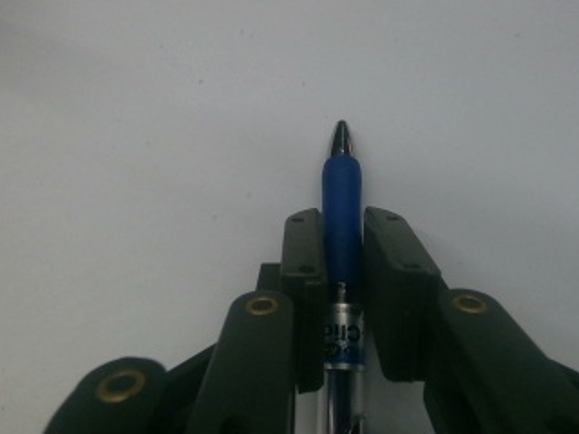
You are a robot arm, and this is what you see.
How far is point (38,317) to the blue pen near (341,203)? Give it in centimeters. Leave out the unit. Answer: 9.1
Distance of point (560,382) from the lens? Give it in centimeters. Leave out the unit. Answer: 5.0
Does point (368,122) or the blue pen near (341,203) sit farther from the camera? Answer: point (368,122)
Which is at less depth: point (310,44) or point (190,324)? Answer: point (190,324)
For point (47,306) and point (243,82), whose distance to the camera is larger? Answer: point (243,82)
